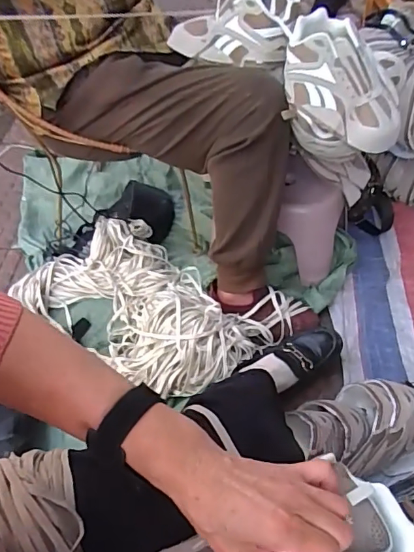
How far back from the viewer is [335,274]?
3.336 ft

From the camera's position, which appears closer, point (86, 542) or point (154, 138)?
point (86, 542)

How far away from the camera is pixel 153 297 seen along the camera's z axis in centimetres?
100.9

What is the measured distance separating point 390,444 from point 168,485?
46.3cm

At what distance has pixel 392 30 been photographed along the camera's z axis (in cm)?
109.2

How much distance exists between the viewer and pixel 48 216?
4.491ft

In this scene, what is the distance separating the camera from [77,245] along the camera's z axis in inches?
46.57

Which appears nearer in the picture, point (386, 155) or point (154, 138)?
point (154, 138)

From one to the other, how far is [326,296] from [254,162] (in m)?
0.36

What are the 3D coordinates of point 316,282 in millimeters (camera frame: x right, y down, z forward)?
(250, 19, 1054)

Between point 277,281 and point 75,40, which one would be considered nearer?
point 75,40

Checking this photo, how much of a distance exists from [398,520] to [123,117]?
2.541ft

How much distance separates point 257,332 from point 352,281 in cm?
27.0

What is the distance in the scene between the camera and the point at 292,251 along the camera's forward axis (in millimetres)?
1091

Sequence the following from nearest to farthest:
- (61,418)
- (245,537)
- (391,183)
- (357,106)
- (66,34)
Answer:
(245,537) < (61,418) < (357,106) < (66,34) < (391,183)

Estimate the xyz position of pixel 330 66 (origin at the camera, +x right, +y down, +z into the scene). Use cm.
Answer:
(19.3, -31.8, 76.7)

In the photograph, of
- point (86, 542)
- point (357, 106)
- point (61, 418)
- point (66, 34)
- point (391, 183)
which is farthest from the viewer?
point (391, 183)

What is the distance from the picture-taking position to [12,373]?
33.7 centimetres

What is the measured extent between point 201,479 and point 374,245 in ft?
3.14

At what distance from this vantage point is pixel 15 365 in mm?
335

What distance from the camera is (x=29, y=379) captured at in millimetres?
336

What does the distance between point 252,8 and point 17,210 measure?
85.3cm

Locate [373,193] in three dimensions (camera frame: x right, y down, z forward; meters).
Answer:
(0.393, -0.189, 1.115)
